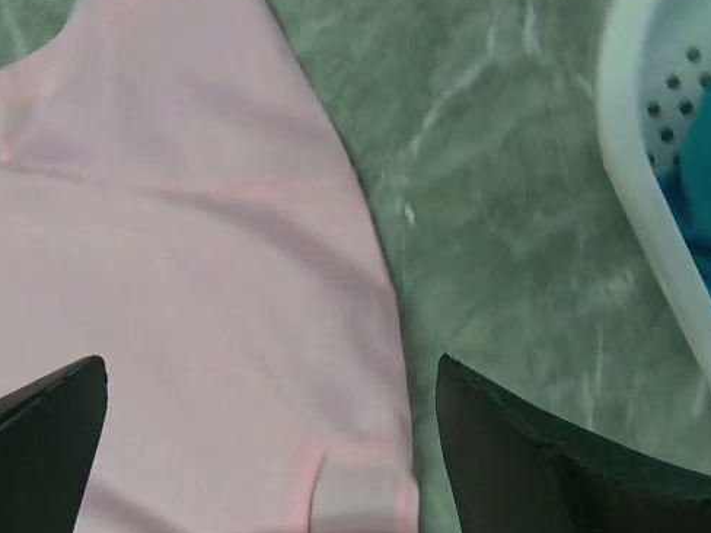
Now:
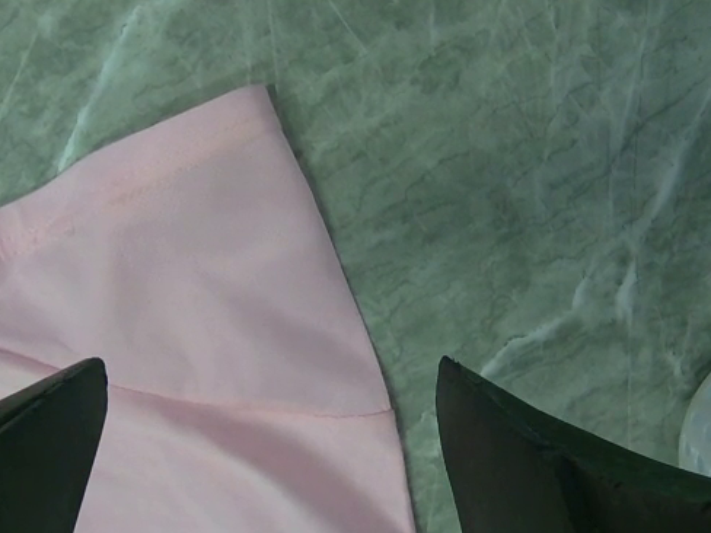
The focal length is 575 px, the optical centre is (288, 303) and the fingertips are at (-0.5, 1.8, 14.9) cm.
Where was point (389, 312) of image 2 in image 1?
[339, 87]
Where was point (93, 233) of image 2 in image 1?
[99, 55]
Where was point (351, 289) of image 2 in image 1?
[305, 73]
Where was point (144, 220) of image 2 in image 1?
[136, 36]
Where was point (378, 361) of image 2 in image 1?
[336, 132]
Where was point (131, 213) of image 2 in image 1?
[125, 31]
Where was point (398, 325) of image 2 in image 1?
[348, 96]
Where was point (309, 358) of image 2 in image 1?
[280, 138]
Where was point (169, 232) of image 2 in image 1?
[156, 42]
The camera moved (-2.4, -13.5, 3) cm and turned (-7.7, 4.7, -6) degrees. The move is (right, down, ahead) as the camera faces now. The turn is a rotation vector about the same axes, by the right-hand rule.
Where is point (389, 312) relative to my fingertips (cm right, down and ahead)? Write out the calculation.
Same point in image 1: (339, 87)
Lens distortion: small
With the camera's turn undone = (339, 87) rotated by (7.7, -4.7, 6) degrees = (321, 0)
Disparity in y = 0 - 312 = -312 px
Pixels from centre = 0 - 303 = -303 px
Depth = (focal length * move down - pixels from centre * move ahead) / disparity = (575 * (-13.5) - (-303) * 3) / (-312) = (-7762.5 - (-909)) / (-312) = -6853.5 / (-312) = 22.0 cm
Right of the camera = (x - centre x) * depth / focal length = (389 - 288) * 22.0 / 575 = 3.9 cm
Down from the camera = (y - centre y) * depth / focal length = (312 - 303) * 22.0 / 575 = 0.3 cm
From the fingertips = (right, down, depth) - fingertips = (3.9, 0.3, 22.0) - (-0.5, 1.8, 14.9) = (4.4, -1.5, 7.1) cm
Between the fingers? no
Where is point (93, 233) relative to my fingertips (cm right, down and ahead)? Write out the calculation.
Same point in image 1: (99, 55)
Lens distortion: small
With the camera's turn undone = (99, 55) rotated by (7.7, -4.7, 6) degrees = (63, -76)
Disparity in y = -76 - 233 = -309 px
Pixels from centre = -76 - 303 = -379 px
Depth = (focal length * move down - pixels from centre * move ahead) / disparity = (575 * (-13.5) - (-379) * 3) / (-309) = (-7762.5 - (-1137)) / (-309) = -6625.5 / (-309) = 21.4 cm
Right of the camera = (x - centre x) * depth / focal length = (93 - 288) * 21.4 / 575 = -7.3 cm
Down from the camera = (y - centre y) * depth / focal length = (233 - 303) * 21.4 / 575 = -2.6 cm
From the fingertips = (right, down, depth) - fingertips = (-7.3, -2.6, 21.4) - (-0.5, 1.8, 14.9) = (-6.8, -4.4, 6.5) cm
Between the fingers? no
